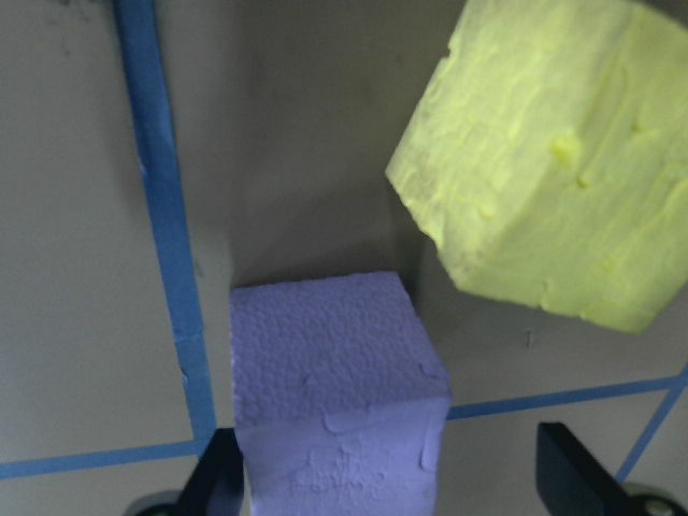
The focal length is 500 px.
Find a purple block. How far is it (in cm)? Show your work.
Position in the image: (342, 397)
Edge pixels: (235, 400), (448, 392)
Apparent size = sqrt((448 - 235)^2 + (400 - 392)^2) = 213 px
Physical size: about 5.6 cm
Depth = focal length * physical size / apparent size = 500 * 5.6 / 213 = 13.1 cm
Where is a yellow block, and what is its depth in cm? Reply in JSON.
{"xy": [539, 163], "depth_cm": 9.5}
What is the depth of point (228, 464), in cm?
13.0
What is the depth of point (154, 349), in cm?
17.6
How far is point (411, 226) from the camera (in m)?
0.17
